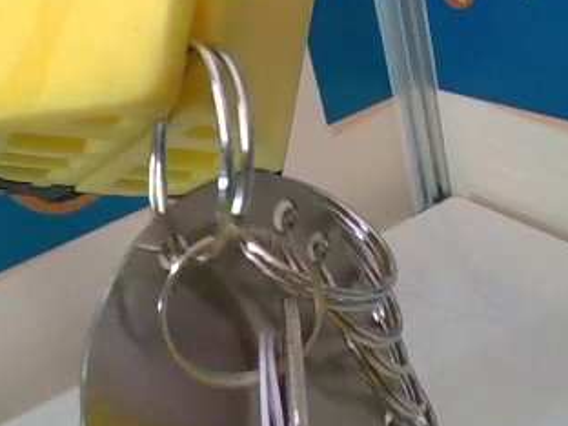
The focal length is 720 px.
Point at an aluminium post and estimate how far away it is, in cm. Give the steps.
Position in the image: (403, 35)
Edges: (378, 22), (427, 13)
Span in the image = sqrt((427 - 378)^2 + (22 - 13)^2) = 50 px
True span ≈ 5.7 cm
Distance from the camera = focal length * true span / span in the image = 720 * 5.7 / 50 = 82.1 cm
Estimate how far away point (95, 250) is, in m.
0.790
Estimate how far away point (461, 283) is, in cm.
75.2
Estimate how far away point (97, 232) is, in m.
0.784
